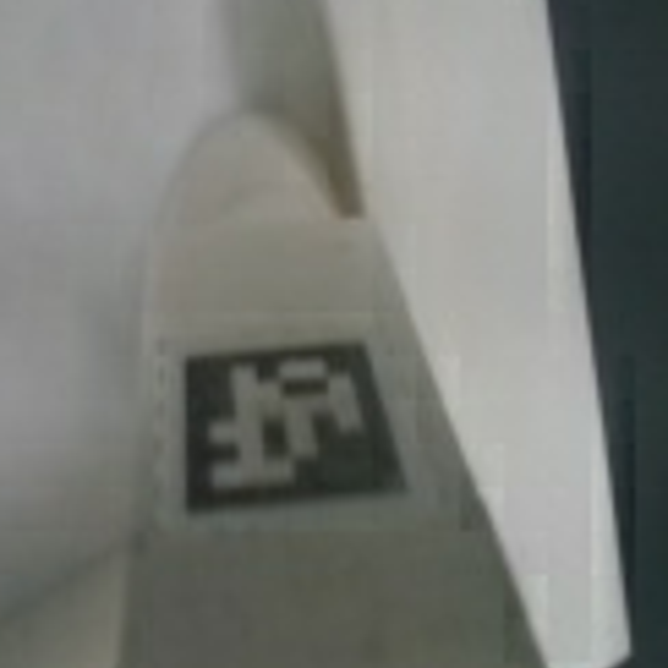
Say which is nearer to the lens: point (84, 161) or point (347, 68).
Answer: point (347, 68)
Say which is nearer to the lens: point (588, 95) or point (539, 287).
Answer: point (539, 287)
Please tell me the depth of point (528, 517) as seen from the camera. Use cm. No need to be exact.
Answer: 13
Could you estimate how far point (517, 550) is from the camera (cm)? No need to be exact.
Answer: 14
